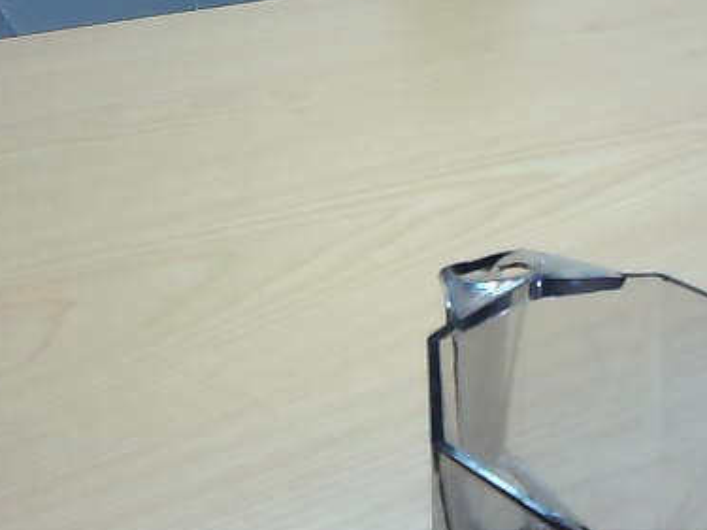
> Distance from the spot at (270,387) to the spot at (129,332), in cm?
7.0 centimeters
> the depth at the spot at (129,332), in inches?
14.0 inches
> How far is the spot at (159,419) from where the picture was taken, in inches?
12.3 inches
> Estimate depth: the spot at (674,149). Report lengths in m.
0.473 meters
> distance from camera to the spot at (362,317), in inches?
14.0 inches
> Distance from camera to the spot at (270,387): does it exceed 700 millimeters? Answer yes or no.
no
